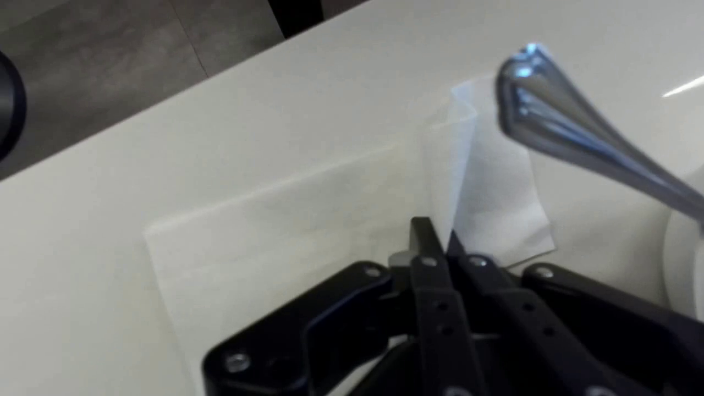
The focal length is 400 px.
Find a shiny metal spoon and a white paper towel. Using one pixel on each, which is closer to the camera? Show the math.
Shiny metal spoon: at (551, 120), depth ≈ 10.3 cm
White paper towel: at (243, 252), depth ≈ 17.7 cm
Compare the depths: 10.3 < 17.7
Closer: shiny metal spoon
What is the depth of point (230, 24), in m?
1.146
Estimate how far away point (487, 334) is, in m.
0.103
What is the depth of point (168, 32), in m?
1.146
